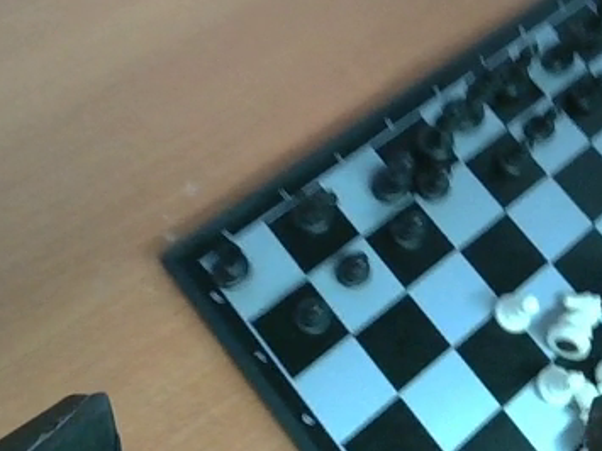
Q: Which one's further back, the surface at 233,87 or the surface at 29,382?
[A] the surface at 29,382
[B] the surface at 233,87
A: [B] the surface at 233,87
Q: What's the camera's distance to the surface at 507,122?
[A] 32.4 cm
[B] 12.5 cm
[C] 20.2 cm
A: [A] 32.4 cm
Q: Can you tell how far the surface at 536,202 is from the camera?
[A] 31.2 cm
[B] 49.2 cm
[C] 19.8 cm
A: [A] 31.2 cm
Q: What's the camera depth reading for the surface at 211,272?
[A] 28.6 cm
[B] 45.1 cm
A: [A] 28.6 cm
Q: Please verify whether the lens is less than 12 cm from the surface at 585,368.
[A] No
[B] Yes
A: [A] No
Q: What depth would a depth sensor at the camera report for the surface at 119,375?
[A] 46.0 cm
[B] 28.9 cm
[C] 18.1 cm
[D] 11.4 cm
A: [B] 28.9 cm
